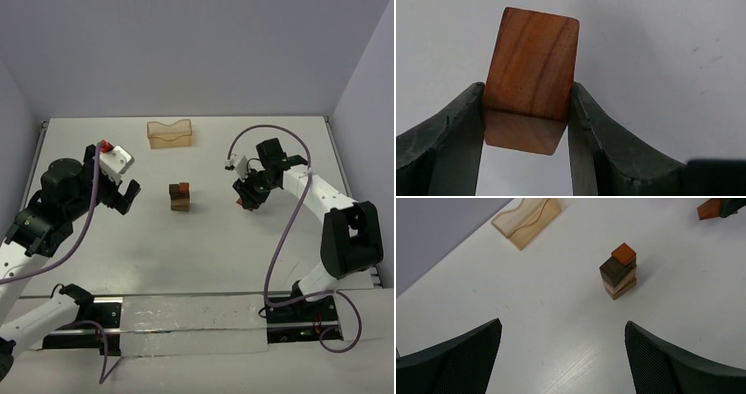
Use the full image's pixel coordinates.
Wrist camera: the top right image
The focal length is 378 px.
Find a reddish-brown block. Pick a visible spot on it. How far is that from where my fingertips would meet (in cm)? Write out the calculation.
Where the fingertips would meet: at (525, 90), depth ~ 14.9 cm
Reddish-brown block: at (532, 61), depth ~ 13.5 cm
Ahead = object depth - fingertip depth = 13.5 - 14.9 = -1.4 cm
Right of the fingertips ~ 0.3 cm
Down from the fingertips ~ -1.2 cm
Total distance = sqrt(ahead**2 + right**2 + down**2) = sqrt((-1.4)**2 + 0.3**2 + (-1.2)**2) = 1.9 cm
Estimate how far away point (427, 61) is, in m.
0.229
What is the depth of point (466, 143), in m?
0.110
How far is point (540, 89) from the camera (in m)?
0.133
